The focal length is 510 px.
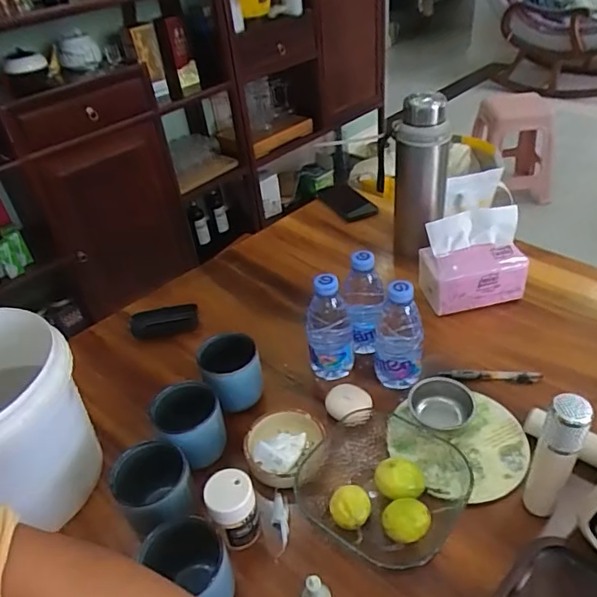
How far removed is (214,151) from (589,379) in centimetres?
185.3

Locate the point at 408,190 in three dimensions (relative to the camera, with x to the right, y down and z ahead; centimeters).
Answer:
(20.0, -19.7, 92.7)

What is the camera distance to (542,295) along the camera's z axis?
2.747ft

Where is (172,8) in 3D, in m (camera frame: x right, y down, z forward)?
(-0.509, -1.171, 2.054)

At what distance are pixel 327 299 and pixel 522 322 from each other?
0.330 meters

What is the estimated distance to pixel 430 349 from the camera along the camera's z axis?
0.797 m

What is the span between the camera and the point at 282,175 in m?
2.477

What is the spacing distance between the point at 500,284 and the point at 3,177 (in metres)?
1.569

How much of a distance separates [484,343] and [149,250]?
1.450 metres

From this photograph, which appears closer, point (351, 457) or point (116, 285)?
point (351, 457)

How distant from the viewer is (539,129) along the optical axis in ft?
7.473

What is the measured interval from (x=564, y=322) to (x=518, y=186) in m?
1.897

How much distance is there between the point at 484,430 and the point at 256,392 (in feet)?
0.986

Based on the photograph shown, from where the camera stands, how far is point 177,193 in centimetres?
189.0

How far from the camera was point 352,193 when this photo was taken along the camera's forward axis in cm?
125.0

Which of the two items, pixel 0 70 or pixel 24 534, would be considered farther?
pixel 0 70

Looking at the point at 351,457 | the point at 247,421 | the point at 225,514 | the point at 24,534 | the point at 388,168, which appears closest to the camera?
the point at 24,534

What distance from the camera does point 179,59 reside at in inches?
80.31

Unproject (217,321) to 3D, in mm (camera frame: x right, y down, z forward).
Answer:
(-140, 40, 880)

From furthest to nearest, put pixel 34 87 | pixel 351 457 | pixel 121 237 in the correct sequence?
1. pixel 121 237
2. pixel 34 87
3. pixel 351 457

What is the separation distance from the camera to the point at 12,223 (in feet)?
5.701

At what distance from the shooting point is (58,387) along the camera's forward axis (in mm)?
546
